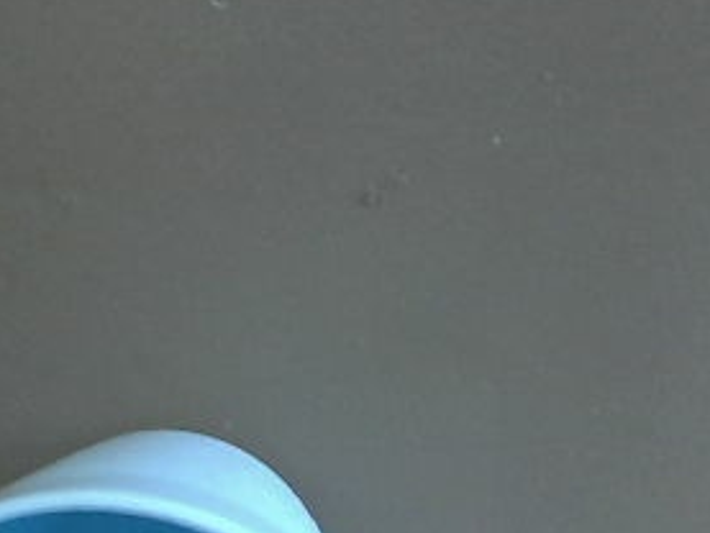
**Question:** Depth reading at the point at x=34, y=475?
A. 20.4 cm
B. 9.4 cm
C. 2.0 cm
D. 4.4 cm
**Answer:** A.

**Question:** Quick one: depth of the point at x=103, y=395?
A. 62.2 cm
B. 12.1 cm
C. 20.9 cm
D. 36.1 cm
**Answer:** C.

**Question:** Give me the depth of the point at x=380, y=73.
A. 21.0 cm
B. 10.9 cm
**Answer:** A.

**Question:** Is the point at x=3, y=131 at less than 9 cm from the camera?
A. No
B. Yes
**Answer:** A.

**Question:** Range to the point at x=698, y=301?
A. 101.4 cm
B. 21.8 cm
C. 47.0 cm
**Answer:** B.

